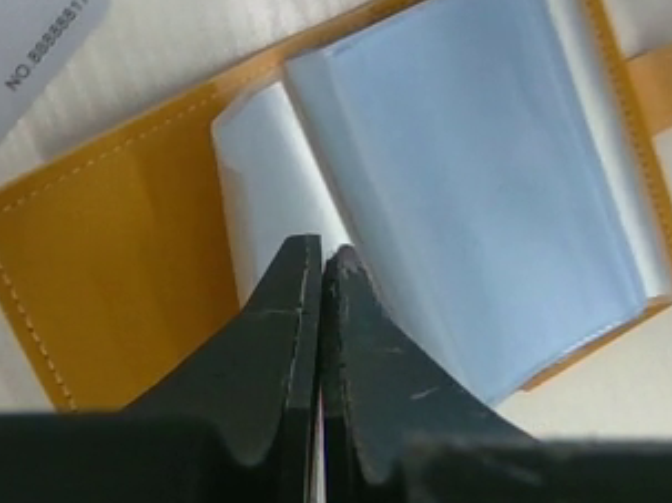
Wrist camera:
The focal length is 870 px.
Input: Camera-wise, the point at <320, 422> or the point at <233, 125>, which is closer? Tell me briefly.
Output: The point at <320, 422>, I think.
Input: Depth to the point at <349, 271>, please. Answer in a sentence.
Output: I'd say 12.9 cm.
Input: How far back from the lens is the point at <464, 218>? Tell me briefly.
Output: Looks like 20.4 cm.
